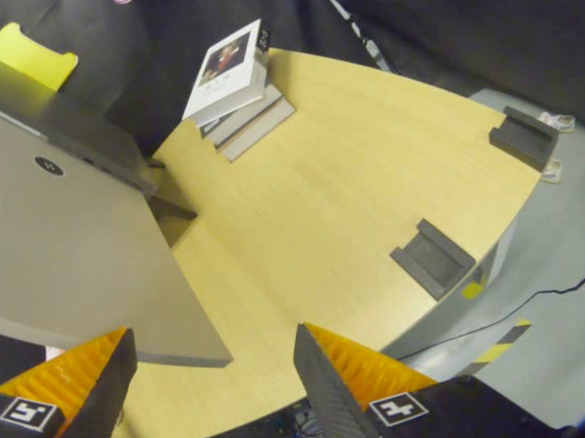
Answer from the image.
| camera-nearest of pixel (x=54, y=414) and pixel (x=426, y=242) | pixel (x=54, y=414) |
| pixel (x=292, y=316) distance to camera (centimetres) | 34 |
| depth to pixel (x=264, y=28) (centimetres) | 52 |
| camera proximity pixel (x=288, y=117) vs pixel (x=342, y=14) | pixel (x=288, y=117) |
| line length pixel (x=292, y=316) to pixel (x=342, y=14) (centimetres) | 104 |
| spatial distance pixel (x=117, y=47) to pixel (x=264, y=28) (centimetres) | 41 |
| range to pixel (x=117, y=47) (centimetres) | 60 |
